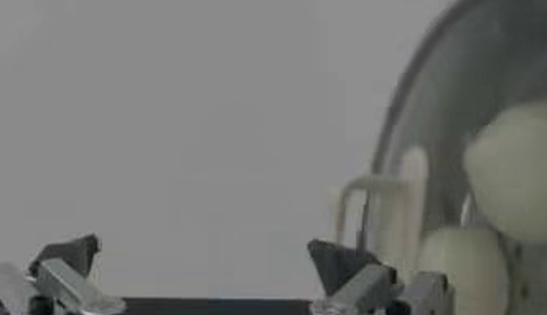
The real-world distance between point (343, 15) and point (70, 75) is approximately 321 millimeters.
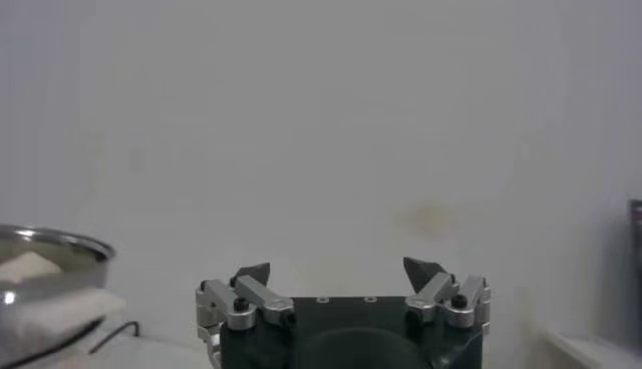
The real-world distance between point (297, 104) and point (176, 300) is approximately 447 millimeters.
